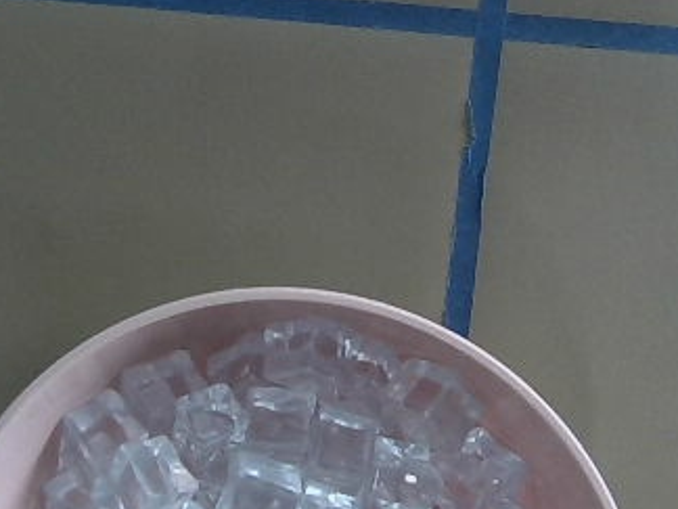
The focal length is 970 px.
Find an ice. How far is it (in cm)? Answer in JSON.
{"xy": [151, 386], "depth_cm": 31.8}
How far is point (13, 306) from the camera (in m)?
0.37
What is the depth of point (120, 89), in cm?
36.6
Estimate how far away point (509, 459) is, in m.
0.32
